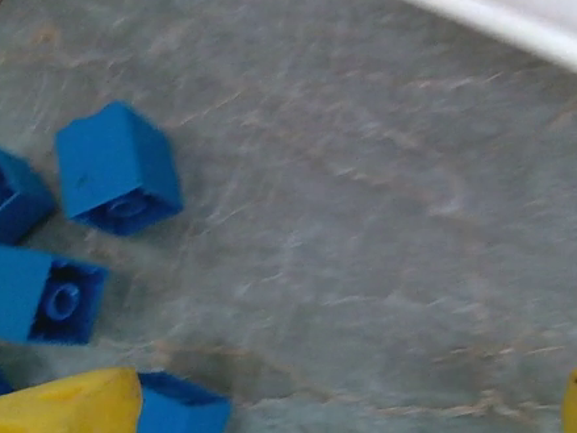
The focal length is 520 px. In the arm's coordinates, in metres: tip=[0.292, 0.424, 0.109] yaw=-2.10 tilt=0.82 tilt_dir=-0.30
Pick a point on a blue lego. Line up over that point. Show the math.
Blue lego: at (118, 180)
Going straight down, the gripper lands at: (415, 387)
Error right in the image ≈ -0.101 m
Error up in the image ≈ 0.072 m
Image right, in the arm's axes = (cos(yaw), sin(yaw)) = (cos(-2.10), sin(-2.10)) = (-0.505, -0.863)
Image up, in the arm's axes = (-sin(yaw), cos(yaw)) = (0.863, -0.505)
Move = error right × image right + error up × image up = -0.101 × (-0.505, -0.863) + 0.072 × (0.863, -0.505) = (0.113, 0.051) m
Goal = tip + move = (0.292, 0.424) + (0.113, 0.051) = (0.405, 0.475) m
Length of the move = √(0.113² + 0.051²) = 0.124 m
Lined up before moving (within 0.02 m)? 0.124 ≥ 0.02, so no
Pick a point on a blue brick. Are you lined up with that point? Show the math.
Blue brick: at (17, 295)
Going straight down, the gripper lands at: (415, 387)
Error right in the image ≈ -0.137 m
Error up in the image ≈ 0.031 m
Image right, in the arm's axes = (cos(yaw), sin(yaw)) = (cos(-2.10), sin(-2.10)) = (-0.505, -0.863)
Image up, in the arm's axes = (-sin(yaw), cos(yaw)) = (0.863, -0.505)
Move = error right × image right + error up × image up = -0.137 × (-0.505, -0.863) + 0.031 × (0.863, -0.505) = (0.096, 0.103) m
Goal = tip + move = (0.292, 0.424) + (0.096, 0.103) = (0.388, 0.527) m
Length of the move = √(0.096² + 0.103²) = 0.141 m
Lined up (within 0.02 m)? 0.141 ≥ 0.02, so no
